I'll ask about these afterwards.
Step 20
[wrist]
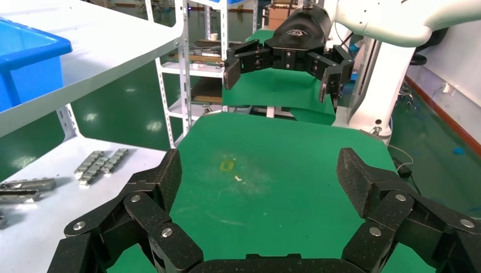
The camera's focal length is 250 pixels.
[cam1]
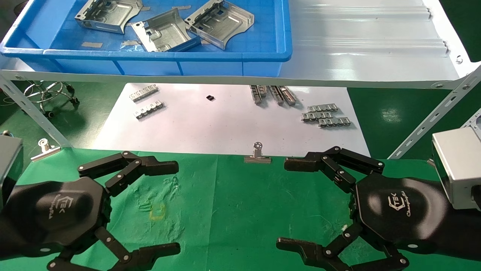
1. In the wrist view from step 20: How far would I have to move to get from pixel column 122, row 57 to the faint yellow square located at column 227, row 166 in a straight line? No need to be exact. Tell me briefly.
About 14 inches, straight-line.
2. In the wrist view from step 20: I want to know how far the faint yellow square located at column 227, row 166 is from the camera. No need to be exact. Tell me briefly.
About 27 inches from the camera.
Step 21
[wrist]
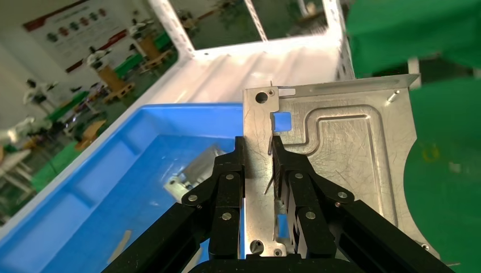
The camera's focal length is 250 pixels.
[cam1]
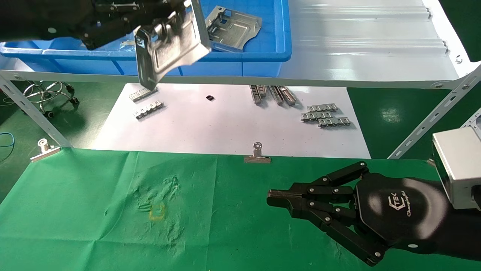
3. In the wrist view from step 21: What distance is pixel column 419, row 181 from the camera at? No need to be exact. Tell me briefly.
About 22 inches.
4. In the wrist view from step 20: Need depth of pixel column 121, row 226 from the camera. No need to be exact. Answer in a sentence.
I'd say 4 inches.
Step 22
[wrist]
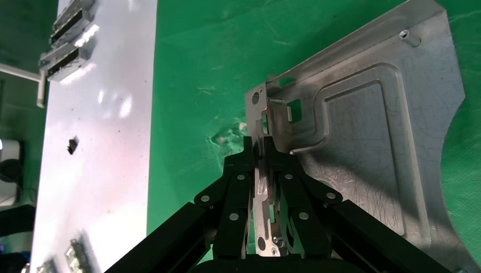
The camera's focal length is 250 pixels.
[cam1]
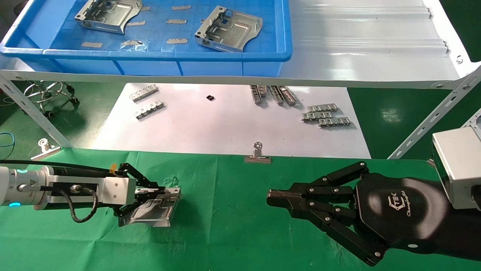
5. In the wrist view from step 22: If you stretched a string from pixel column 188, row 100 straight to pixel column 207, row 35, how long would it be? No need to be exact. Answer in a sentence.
I'd say 3 inches.
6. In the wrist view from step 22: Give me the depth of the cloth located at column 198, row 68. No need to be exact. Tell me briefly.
10 inches or so.
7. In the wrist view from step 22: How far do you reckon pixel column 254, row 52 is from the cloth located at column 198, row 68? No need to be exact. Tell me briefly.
Around 3 inches.
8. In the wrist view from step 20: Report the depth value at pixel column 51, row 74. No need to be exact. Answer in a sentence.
It's roughly 12 inches from the lens.
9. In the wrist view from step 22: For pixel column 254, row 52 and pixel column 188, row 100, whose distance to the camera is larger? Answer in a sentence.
Pixel column 188, row 100 is farther.
